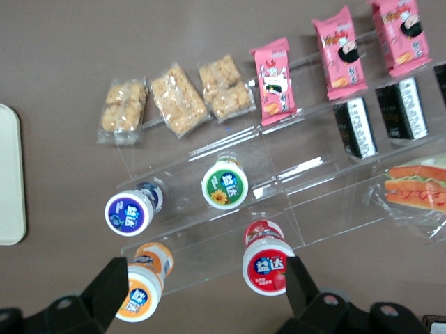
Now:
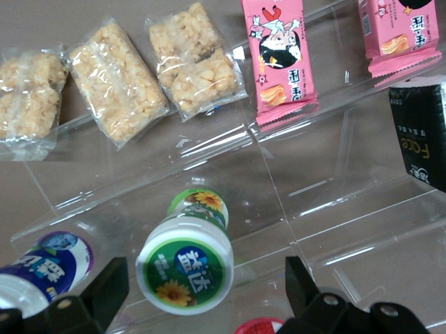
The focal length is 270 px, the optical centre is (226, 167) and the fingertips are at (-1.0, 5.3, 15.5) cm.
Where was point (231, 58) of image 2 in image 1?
[247, 87]
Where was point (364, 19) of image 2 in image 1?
[324, 67]
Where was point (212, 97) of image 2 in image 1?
[236, 108]
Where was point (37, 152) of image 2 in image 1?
[129, 139]
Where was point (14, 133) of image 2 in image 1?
[119, 127]
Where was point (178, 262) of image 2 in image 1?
[222, 180]
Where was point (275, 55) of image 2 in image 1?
[272, 86]
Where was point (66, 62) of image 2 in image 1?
[148, 87]
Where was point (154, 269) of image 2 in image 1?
[210, 184]
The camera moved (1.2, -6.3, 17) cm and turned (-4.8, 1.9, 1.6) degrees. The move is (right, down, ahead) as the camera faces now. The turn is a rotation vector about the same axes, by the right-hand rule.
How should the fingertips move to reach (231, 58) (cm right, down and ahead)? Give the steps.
In image 1: (247, 87)
Lens distortion: small
Without the rotation = (247, 87) rotated by (4.8, -1.9, -1.6) degrees = (236, 61)
Shift in x = 236 - 231 = 5 px, too small to triangulate
Estimated depth: about 24.4 cm
Right of the camera = (x - centre x) * depth / focal length = (231 - 226) * 24.4 / 270 = 0.5 cm
Down from the camera = (y - centre y) * depth / focal length = (58 - 167) * 24.4 / 270 = -9.9 cm
From the fingertips = (right, down, depth) - fingertips = (0.5, -9.9, 24.4) - (-1.0, 5.3, 15.5) = (1.5, -15.2, 8.9) cm
Between the fingers? no
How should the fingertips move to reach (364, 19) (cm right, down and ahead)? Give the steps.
In image 1: (324, 67)
Lens distortion: small
Without the rotation = (324, 67) rotated by (4.8, -1.9, -1.6) degrees = (314, 39)
Shift in x = 314 - 364 = -50 px
Pixels from centre = 314 - 226 = 88 px
Depth = (focal length * move right - pixels from centre * move ahead) / shift = (270 * 1.2 - 88 * 17) / (-50) = (324 - 1496) / (-50) = -1172 / (-50) = 23.4 cm
Right of the camera: about 12.2 cm
Down from the camera: about -13.0 cm
From the fingertips = (right, down, depth) - fingertips = (12.2, -13.0, 23.4) - (-1.0, 5.3, 15.5) = (13.2, -18.3, 7.9) cm
Between the fingers? no
